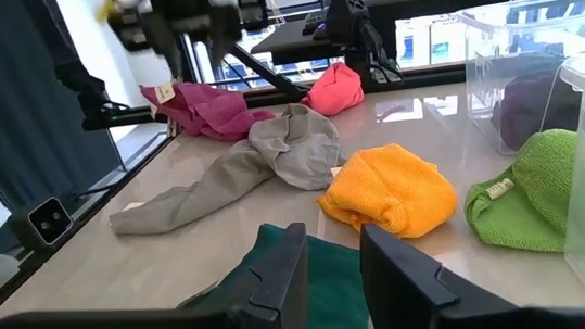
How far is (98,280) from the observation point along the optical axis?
0.347 metres

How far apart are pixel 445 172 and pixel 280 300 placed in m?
0.399

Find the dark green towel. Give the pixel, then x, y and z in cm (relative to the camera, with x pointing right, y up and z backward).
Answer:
(325, 285), at (2.4, -9.0, -26.0)

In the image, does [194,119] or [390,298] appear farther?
[194,119]

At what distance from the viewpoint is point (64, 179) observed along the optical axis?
234.3 centimetres

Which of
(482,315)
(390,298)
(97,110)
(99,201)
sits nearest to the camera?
(482,315)

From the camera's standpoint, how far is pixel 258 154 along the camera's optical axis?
46.0 centimetres

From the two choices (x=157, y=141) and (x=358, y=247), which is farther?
(x=157, y=141)

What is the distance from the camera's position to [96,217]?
1.528ft

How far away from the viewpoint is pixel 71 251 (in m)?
0.404

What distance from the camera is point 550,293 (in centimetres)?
24.2

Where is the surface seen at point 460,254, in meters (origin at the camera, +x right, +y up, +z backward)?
(0.143, -0.076, -0.292)

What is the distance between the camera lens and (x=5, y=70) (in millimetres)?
2030

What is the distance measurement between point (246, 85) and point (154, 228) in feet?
1.678

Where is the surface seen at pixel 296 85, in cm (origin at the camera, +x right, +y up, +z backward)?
(1.0, 17.5, -78.8)

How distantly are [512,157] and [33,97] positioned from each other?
2571 millimetres

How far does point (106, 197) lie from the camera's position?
0.518m

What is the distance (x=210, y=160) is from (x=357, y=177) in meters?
0.309
